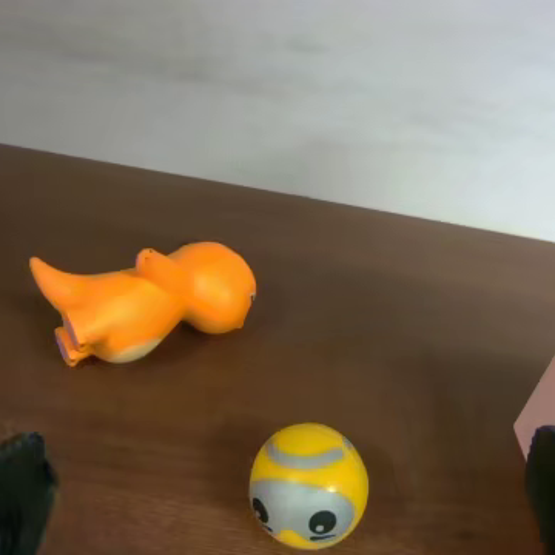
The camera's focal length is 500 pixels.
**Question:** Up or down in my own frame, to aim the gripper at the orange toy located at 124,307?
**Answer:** down

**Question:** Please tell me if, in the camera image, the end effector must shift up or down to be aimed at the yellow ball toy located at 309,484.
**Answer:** down

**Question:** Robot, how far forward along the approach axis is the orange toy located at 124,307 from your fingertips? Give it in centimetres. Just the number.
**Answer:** 19.6

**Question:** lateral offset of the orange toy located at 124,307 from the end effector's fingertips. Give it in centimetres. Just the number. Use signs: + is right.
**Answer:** -10.4

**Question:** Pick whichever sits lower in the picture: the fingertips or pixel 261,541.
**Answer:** Pixel 261,541

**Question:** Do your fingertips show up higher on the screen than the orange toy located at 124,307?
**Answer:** No

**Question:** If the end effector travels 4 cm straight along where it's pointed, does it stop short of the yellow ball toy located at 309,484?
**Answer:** Yes

